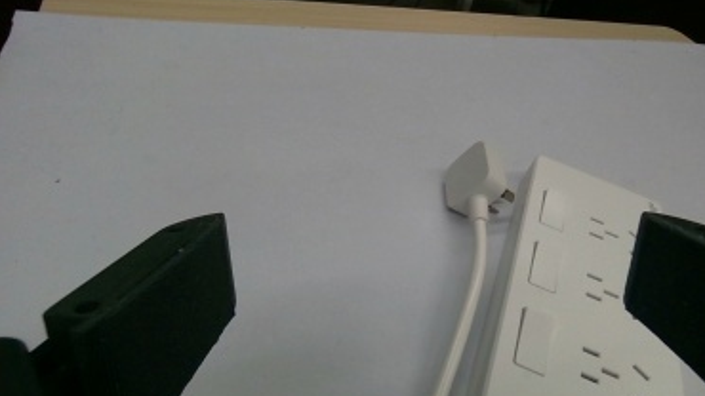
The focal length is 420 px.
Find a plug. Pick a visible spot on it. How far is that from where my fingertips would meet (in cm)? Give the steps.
Where the fingertips would meet: pixel (439, 232), depth ≈ 11.2 cm
Plug: pixel (477, 183), depth ≈ 23.6 cm
Forward = object depth − fingertip depth = 23.6 − 11.2 = 12.4 cm
Right of the fingertips ≈ 3.3 cm
Down from the fingertips ≈ -2.6 cm
Distance = √(forward² + right² + down²) = √(12.4² + 3.3² + (-2.6)²) = 13.1 cm
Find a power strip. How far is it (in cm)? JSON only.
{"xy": [578, 383], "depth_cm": 17.3}
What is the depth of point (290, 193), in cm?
24.0
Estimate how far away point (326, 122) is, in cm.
28.7
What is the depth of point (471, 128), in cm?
31.9
